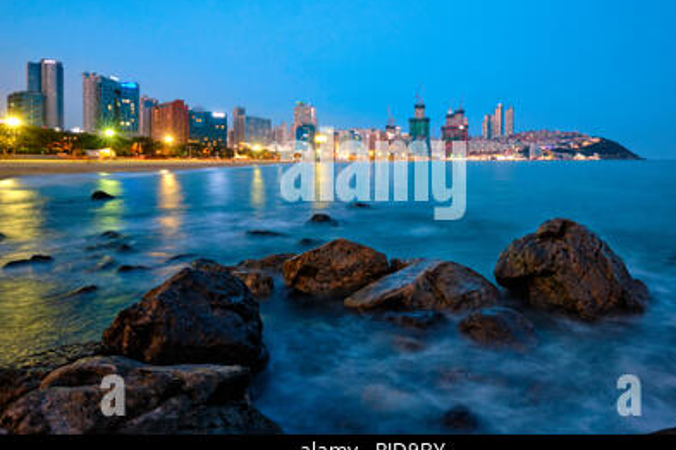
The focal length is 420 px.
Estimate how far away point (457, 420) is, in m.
4.352
